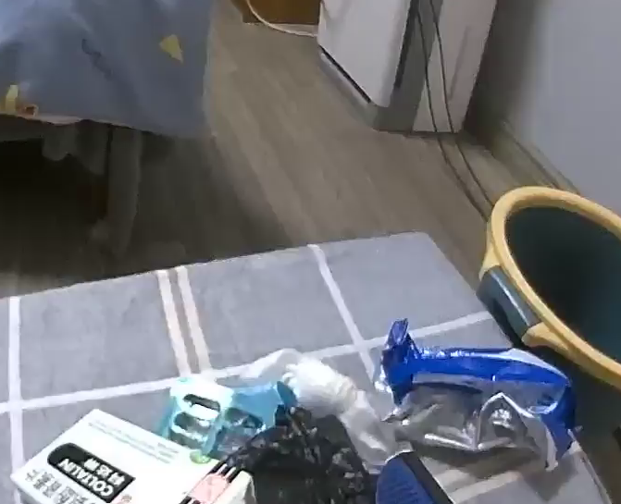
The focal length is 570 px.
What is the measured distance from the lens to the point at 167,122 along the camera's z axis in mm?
701

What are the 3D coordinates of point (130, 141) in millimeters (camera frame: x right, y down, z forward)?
(-235, -151, 730)

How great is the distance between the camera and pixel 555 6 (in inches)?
39.01

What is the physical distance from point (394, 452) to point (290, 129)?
86.9 centimetres

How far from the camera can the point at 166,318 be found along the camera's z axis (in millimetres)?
403

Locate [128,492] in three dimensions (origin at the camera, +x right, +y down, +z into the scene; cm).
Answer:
(-8.5, 11.8, 25.1)

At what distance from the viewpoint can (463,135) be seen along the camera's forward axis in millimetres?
1275

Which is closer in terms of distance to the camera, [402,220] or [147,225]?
[147,225]

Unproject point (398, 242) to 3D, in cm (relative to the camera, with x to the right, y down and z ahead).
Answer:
(8.1, -0.9, 51.7)

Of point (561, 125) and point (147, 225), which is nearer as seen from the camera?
point (147, 225)

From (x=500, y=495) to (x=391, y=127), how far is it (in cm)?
95.1

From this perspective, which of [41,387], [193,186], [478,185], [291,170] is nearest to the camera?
[41,387]

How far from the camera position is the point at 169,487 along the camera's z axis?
251mm

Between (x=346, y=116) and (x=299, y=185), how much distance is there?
12.49 inches

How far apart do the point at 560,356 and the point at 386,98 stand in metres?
0.826

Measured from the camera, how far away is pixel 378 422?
358mm

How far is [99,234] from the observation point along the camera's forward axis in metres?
0.762

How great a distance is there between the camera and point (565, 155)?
104.8 centimetres

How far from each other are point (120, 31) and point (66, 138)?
6.76 inches

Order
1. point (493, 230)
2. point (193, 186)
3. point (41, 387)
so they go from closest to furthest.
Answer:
1. point (41, 387)
2. point (493, 230)
3. point (193, 186)

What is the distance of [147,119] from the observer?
0.681m

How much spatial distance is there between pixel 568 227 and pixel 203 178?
59.3 cm

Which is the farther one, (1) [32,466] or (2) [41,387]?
(2) [41,387]
